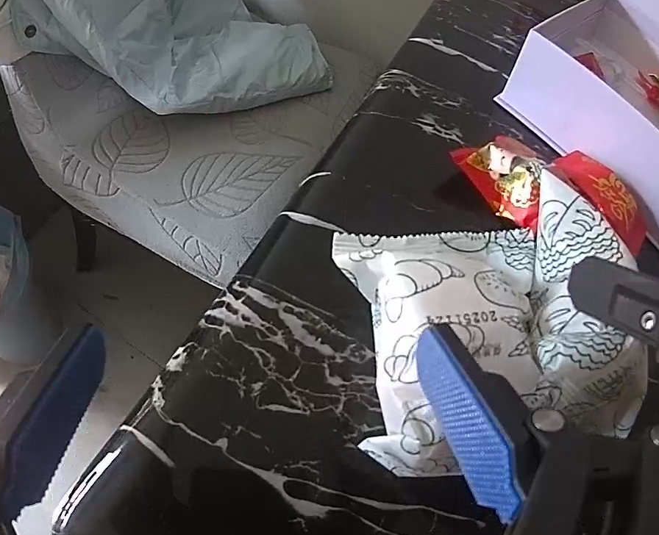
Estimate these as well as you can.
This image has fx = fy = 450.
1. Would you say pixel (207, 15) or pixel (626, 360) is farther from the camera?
The farther one is pixel (207, 15).
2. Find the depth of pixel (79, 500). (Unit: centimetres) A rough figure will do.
I'd say 13 centimeters.
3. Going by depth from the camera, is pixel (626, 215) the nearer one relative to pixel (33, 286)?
yes
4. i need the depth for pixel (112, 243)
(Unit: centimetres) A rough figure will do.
About 98 centimeters from the camera.
